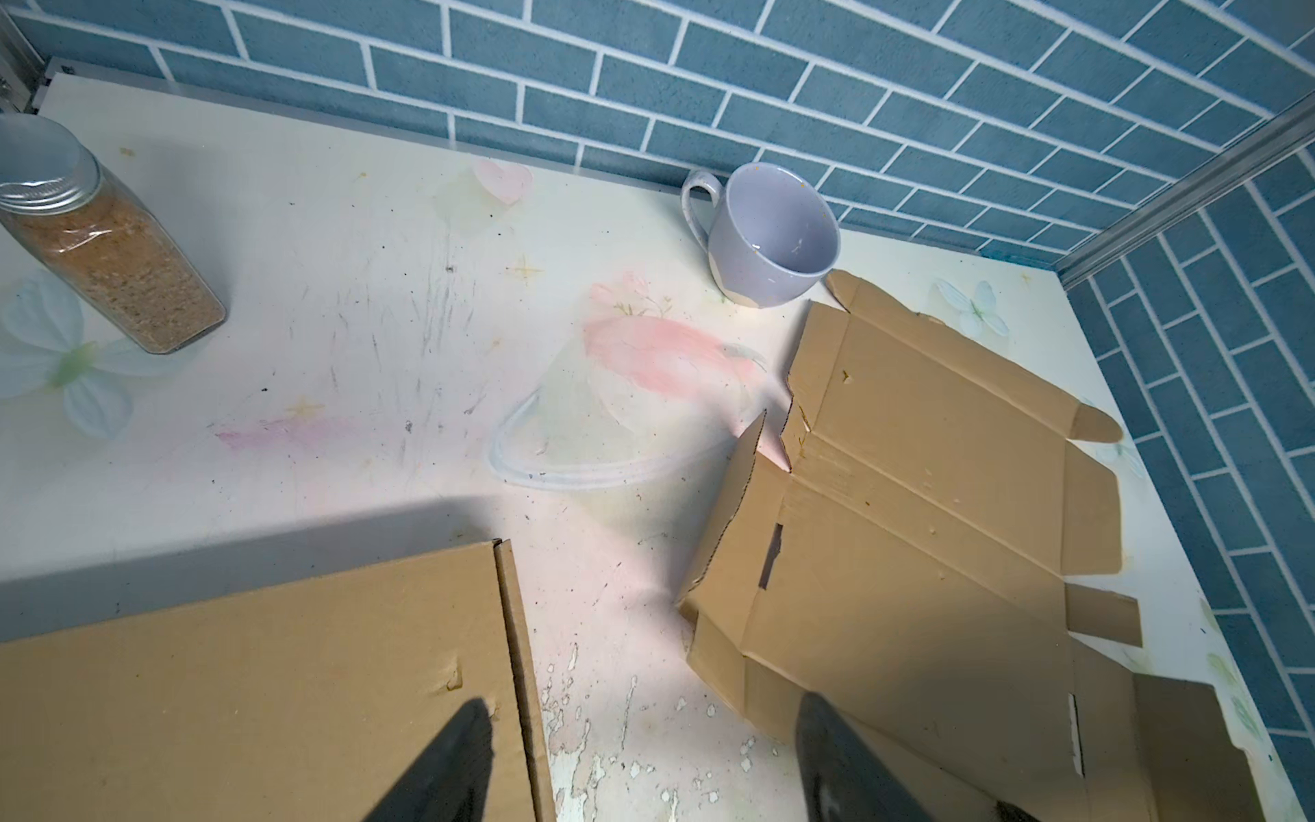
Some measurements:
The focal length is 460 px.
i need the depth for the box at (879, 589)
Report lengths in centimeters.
40.0 cm, roughly.
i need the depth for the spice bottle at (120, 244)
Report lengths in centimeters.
23.9 cm, roughly.
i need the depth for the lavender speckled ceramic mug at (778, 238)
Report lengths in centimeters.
47.3 cm, roughly.
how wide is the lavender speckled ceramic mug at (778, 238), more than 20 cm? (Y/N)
N
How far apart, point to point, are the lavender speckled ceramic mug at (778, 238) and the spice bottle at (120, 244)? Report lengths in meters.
I'd say 0.484 m.
